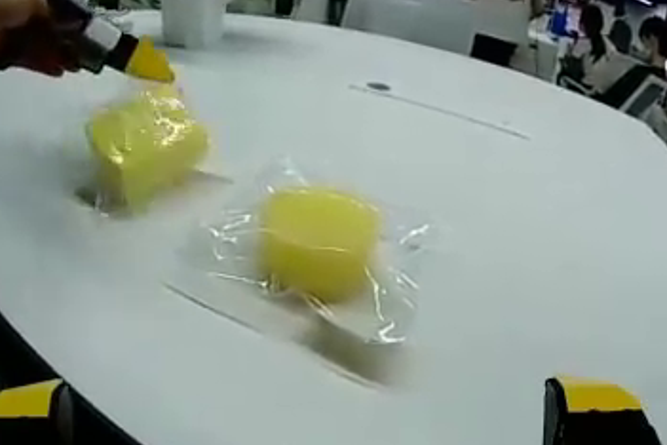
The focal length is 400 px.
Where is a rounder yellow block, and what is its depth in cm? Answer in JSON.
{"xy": [316, 231], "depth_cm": 23.5}
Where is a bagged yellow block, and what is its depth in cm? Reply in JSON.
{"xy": [147, 141], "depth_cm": 30.8}
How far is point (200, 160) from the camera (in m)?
0.374
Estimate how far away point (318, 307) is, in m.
0.238
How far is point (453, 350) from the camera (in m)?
0.217
